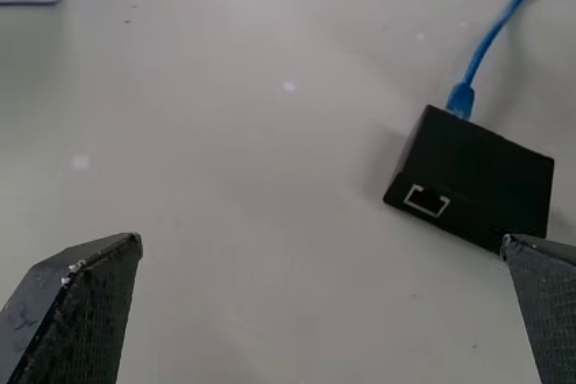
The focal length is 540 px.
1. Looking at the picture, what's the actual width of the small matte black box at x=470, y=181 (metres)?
0.057m
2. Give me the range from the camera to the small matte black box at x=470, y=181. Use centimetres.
19.7cm
